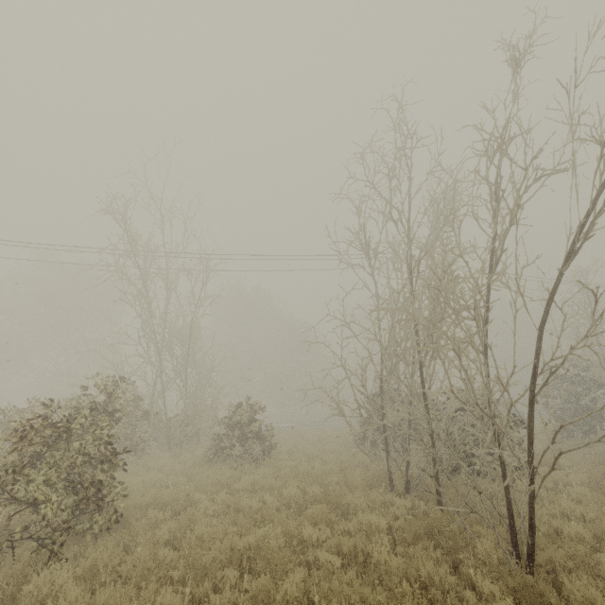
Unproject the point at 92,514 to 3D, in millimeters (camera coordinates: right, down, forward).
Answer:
(-4582, 4623, 6590)

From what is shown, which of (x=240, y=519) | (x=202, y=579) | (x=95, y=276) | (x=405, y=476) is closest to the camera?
(x=202, y=579)

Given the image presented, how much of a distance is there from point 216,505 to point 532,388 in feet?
25.2

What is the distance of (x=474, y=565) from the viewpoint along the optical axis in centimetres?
522

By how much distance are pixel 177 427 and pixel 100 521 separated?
35.4 feet

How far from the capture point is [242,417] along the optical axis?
13.4 metres

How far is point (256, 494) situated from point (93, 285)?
110 ft

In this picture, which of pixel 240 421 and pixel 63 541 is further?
pixel 240 421

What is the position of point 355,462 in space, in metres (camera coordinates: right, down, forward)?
(2.27, 6.81, 12.85)

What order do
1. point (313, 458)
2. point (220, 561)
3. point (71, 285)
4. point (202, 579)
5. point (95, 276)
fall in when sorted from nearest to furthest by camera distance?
point (202, 579) < point (220, 561) < point (313, 458) < point (71, 285) < point (95, 276)

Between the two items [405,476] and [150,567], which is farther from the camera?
[405,476]

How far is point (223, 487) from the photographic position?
9.73 m

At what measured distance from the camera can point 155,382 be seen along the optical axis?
16547 millimetres

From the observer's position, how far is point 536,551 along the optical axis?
5418 millimetres

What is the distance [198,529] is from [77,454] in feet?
9.25

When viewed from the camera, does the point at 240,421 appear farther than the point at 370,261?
Yes

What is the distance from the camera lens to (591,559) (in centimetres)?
513

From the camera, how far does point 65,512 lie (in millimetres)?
5738

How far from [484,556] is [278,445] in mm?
13188

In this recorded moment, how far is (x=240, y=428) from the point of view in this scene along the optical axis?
13.1 meters
